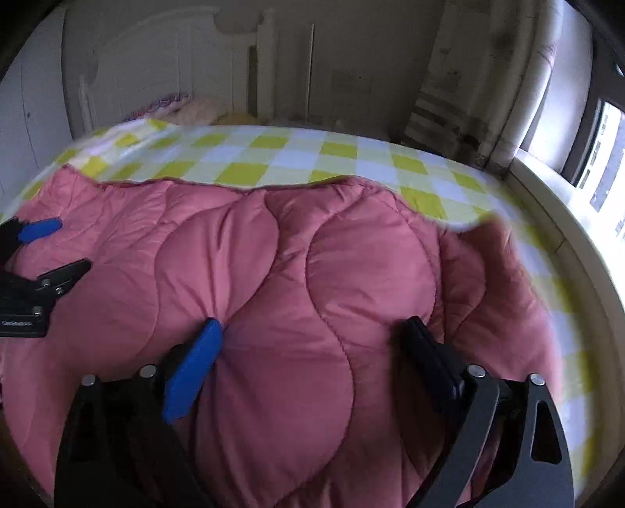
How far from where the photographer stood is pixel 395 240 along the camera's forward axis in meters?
0.14

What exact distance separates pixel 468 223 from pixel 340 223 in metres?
0.21

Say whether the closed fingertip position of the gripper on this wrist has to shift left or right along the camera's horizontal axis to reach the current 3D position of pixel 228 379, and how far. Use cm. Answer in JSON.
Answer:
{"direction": "left", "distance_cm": 3.8}

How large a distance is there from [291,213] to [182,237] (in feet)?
0.23

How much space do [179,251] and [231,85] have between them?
1189 millimetres

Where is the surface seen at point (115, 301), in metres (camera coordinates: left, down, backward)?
(0.109, 0.024, -0.097)

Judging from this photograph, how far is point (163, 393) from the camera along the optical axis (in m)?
0.06

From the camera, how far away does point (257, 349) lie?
0.324ft

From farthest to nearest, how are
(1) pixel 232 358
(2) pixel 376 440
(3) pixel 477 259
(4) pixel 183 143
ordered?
(4) pixel 183 143, (3) pixel 477 259, (1) pixel 232 358, (2) pixel 376 440

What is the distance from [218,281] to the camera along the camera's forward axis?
120 mm

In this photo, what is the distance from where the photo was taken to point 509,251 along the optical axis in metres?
0.12

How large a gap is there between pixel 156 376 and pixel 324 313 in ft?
0.25

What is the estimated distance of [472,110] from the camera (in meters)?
0.47

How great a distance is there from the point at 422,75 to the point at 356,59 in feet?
1.00

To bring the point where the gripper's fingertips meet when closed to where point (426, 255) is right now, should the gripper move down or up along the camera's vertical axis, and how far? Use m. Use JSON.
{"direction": "up", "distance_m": 0.038}

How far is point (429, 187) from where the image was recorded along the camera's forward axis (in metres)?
0.31

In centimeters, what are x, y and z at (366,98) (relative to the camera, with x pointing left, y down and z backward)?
(-23.4, -73.0, -91.6)

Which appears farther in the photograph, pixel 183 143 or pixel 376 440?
pixel 183 143

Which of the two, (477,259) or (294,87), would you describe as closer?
(477,259)

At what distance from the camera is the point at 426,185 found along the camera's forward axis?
0.31 meters

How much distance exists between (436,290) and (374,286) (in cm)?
4.4

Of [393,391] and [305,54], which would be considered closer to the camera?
[393,391]

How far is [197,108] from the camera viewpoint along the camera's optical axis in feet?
2.79

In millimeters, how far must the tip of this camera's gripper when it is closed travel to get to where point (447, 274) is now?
86

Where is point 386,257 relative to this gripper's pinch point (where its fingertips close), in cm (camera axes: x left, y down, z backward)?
(-3.8, -3.7, -0.1)

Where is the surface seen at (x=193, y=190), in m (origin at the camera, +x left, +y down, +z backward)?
(0.097, -0.054, -0.171)

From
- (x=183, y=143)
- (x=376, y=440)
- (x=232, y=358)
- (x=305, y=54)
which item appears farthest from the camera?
(x=305, y=54)
